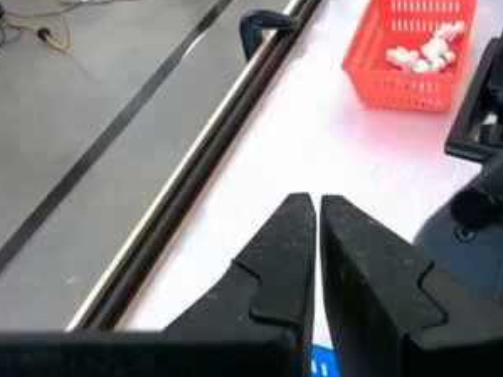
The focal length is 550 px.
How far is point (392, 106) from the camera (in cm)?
55.4
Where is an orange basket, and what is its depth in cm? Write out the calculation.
Position in the image: (409, 10)
Opposite edges: (352, 42), (466, 51)
Size in the image = √((466 - 352)² + (51 - 42)²) = 114 px
Real size ≈ 12.6 cm
Depth = focal length · real size / size in the image = 550 · 12.6 / 114 = 60.8 cm
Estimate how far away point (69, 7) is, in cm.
295.2
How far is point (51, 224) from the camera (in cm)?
177.5
